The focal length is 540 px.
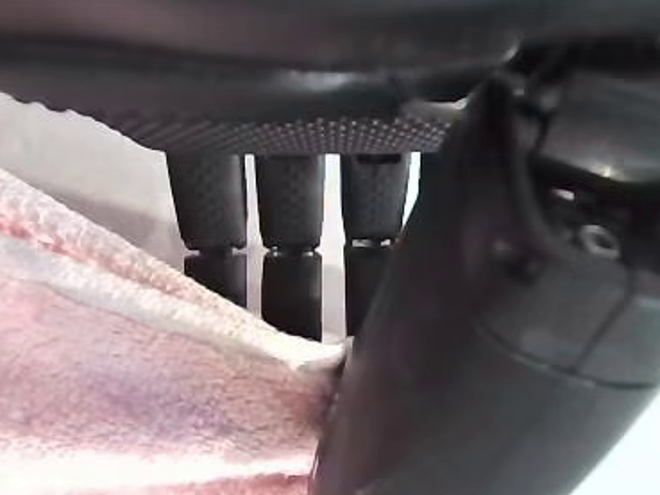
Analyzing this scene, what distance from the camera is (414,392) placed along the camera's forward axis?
0.202 feet

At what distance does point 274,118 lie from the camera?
0.06m

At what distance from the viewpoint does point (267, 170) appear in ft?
0.41

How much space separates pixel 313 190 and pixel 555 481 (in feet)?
0.29

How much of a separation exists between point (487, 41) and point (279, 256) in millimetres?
96

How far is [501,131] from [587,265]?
15mm

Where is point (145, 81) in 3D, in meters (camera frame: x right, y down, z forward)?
(-0.018, -0.016, 0.056)

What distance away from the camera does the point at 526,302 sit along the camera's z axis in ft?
0.16

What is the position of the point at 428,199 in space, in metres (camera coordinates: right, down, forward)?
(0.011, -0.005, 0.061)

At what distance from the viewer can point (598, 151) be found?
0.168ft

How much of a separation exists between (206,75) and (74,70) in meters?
0.01

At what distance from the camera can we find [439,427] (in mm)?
61

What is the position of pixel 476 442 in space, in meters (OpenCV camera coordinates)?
(0.017, 0.022, 0.059)

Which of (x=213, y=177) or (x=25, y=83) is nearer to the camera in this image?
(x=25, y=83)

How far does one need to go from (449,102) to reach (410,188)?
0.07 metres

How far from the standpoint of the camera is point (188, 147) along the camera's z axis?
8.3 centimetres

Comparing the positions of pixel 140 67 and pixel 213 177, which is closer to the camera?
pixel 140 67

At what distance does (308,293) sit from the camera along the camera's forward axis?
137 mm

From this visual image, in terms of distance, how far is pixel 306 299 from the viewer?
0.446ft
